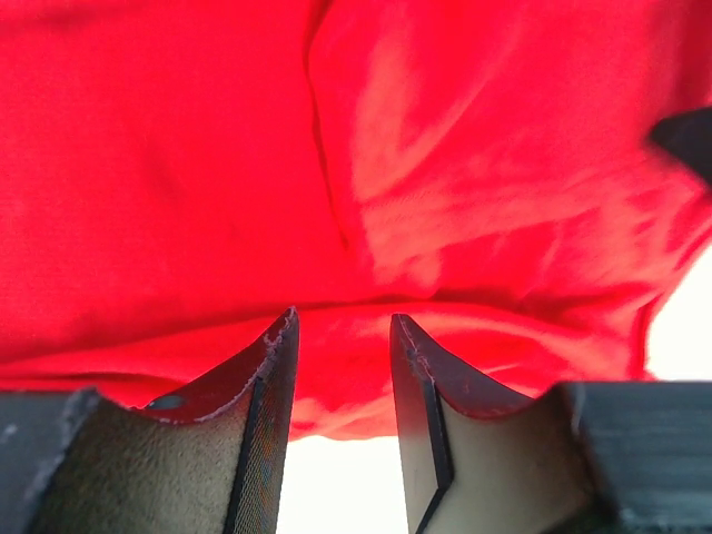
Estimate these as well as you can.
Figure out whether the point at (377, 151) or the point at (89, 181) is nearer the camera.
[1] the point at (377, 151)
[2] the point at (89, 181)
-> 2
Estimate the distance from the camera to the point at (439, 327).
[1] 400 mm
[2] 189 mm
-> 2
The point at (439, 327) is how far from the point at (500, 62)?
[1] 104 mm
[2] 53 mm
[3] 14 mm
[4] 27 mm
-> 1
